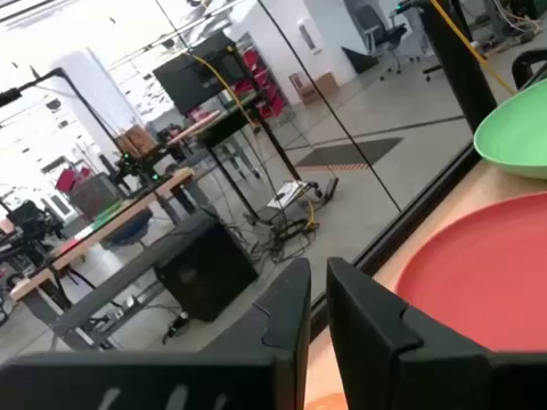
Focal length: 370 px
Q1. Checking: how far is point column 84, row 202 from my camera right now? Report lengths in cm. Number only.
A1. 240.3

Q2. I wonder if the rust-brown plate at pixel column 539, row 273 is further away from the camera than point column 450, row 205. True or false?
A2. False

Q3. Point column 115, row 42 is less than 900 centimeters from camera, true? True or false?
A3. True

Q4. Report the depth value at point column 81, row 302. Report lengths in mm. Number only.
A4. 2013

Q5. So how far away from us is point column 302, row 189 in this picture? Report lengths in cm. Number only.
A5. 301.6

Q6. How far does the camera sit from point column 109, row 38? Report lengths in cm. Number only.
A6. 355.2

